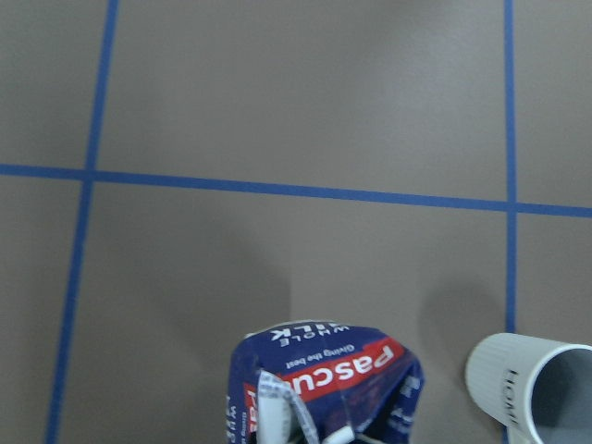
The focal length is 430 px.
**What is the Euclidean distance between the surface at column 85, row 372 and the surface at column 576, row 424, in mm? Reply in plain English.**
As the crow flies, the surface at column 85, row 372 to the surface at column 576, row 424 is 384 millimeters.

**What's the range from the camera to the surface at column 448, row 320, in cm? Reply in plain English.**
In camera coordinates, the surface at column 448, row 320 has a depth of 36.6 centimeters.

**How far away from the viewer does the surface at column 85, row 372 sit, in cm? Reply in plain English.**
The camera is separated from the surface at column 85, row 372 by 33.8 centimeters.

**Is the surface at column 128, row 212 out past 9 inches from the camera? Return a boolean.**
True

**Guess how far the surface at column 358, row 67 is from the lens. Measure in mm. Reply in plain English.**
Looking through the camera, the surface at column 358, row 67 is about 385 millimeters away.

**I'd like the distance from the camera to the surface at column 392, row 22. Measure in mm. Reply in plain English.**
The distance between the lens and the surface at column 392, row 22 is 393 millimeters.

